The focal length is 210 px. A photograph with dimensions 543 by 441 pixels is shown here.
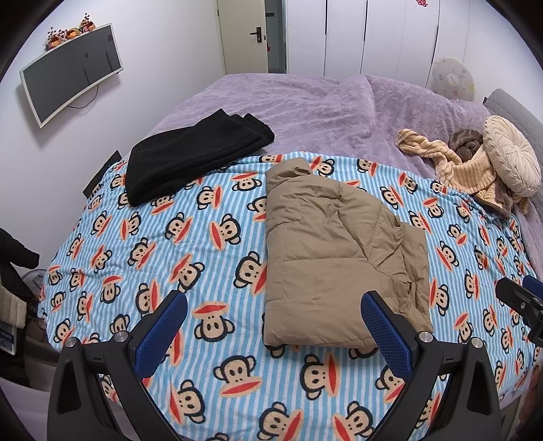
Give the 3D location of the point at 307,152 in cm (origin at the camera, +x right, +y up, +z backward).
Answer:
(10.4, 24.2, -60.2)

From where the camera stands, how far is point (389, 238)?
1.070 feet

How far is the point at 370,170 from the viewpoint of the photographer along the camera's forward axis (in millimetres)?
560

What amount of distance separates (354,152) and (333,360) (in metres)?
0.61

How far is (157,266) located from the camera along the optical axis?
0.40 meters

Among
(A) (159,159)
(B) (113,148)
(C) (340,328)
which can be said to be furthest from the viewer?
(B) (113,148)

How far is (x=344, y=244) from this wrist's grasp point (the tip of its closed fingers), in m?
0.22

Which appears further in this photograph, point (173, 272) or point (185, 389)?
point (173, 272)

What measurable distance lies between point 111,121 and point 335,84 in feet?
5.05

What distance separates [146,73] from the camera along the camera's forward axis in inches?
42.20

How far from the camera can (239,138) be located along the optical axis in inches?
23.23

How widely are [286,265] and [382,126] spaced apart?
777 mm

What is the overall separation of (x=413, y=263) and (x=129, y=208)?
0.70 meters

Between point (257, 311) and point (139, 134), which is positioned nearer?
point (257, 311)

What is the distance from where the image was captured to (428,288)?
0.28 metres

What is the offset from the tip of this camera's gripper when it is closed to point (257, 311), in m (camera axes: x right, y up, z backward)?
(-0.030, -0.108, -0.222)

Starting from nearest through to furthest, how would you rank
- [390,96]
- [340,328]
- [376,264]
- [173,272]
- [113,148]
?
1. [340,328]
2. [376,264]
3. [173,272]
4. [390,96]
5. [113,148]

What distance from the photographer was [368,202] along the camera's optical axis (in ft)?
1.14

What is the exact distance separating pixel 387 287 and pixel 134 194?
1.993 ft

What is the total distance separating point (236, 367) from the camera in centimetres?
29.8

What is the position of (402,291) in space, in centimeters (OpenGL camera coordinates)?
(19.8, -9.3, -26.8)

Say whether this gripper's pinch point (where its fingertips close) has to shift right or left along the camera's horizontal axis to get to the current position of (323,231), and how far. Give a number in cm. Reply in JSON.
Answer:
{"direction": "right", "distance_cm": 8.2}

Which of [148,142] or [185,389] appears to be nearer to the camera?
[185,389]

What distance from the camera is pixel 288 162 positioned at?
1.394 ft

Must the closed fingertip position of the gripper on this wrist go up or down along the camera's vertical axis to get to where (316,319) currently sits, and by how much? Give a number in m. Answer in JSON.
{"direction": "down", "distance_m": 0.082}

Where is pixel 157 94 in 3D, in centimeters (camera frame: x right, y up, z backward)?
(-97.7, 114.6, -127.0)

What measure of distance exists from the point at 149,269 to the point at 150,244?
6.6 centimetres
